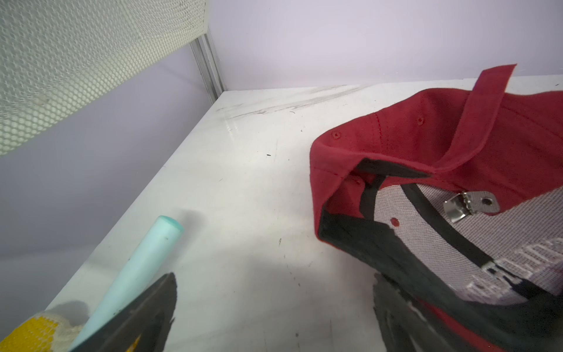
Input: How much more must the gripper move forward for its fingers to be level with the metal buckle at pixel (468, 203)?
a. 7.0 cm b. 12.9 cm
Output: a. 7.0 cm
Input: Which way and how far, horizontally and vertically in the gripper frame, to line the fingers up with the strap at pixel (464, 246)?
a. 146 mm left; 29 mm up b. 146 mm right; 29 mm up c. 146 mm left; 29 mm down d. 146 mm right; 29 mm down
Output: d. 146 mm right; 29 mm down
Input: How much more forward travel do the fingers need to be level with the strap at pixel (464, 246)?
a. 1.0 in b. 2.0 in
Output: b. 2.0 in
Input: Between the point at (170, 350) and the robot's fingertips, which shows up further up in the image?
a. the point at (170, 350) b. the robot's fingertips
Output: b. the robot's fingertips
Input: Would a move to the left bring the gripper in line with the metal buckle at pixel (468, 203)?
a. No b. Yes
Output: a. No
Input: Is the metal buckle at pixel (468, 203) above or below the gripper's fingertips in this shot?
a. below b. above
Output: b. above
